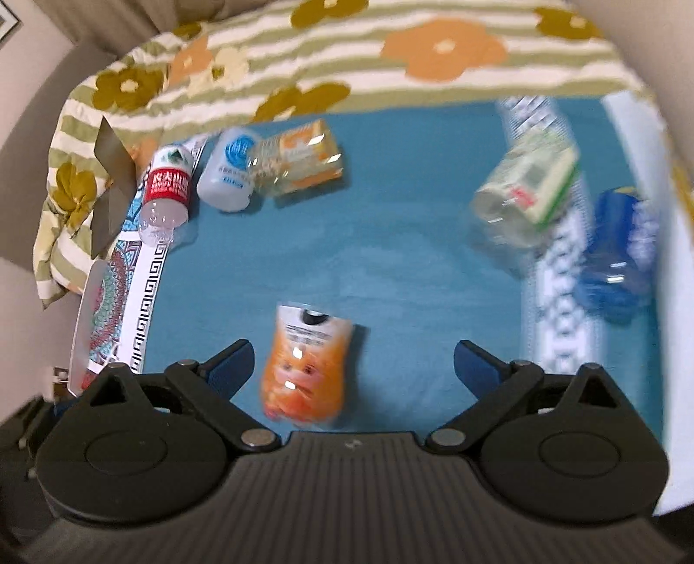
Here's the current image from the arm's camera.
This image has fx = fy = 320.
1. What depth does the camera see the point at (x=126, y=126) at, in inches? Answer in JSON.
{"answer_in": 32.5}
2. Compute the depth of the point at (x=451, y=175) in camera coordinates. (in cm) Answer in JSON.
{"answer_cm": 27.6}
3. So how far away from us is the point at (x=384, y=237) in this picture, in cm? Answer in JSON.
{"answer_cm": 27.4}
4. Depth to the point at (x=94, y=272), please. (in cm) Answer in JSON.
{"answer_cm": 34.1}
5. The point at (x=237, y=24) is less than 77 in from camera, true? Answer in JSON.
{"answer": true}
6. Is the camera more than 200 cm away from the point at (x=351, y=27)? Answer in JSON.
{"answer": false}
